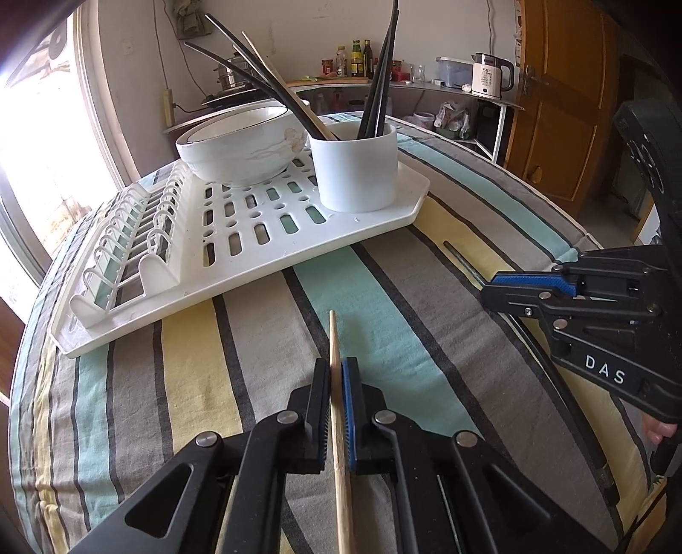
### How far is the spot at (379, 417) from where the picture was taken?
7.9 centimeters

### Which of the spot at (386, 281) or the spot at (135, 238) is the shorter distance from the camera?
the spot at (386, 281)

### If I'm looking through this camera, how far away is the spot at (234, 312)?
15.9 centimeters

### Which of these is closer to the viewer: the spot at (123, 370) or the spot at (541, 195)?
the spot at (123, 370)

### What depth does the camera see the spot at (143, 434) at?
10.7 centimeters

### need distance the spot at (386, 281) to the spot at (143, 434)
18.2 centimeters

